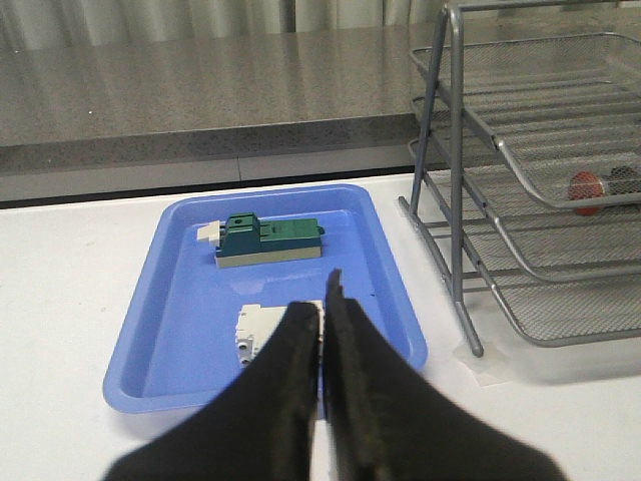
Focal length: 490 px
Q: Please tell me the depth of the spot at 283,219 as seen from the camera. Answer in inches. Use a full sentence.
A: The z-distance from the camera to the spot at 283,219 is 22.8 in.
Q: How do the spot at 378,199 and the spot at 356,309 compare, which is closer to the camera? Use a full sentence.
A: Of the spot at 378,199 and the spot at 356,309, nearest the camera position is the spot at 356,309.
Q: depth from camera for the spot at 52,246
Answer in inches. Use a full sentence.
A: In this image, the depth of the spot at 52,246 is roughly 24.4 in.
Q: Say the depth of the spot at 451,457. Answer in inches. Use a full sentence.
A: Looking through the camera, the spot at 451,457 is about 2.4 in away.
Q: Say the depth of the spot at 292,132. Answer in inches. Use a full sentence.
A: In camera coordinates, the spot at 292,132 has a depth of 26.9 in.
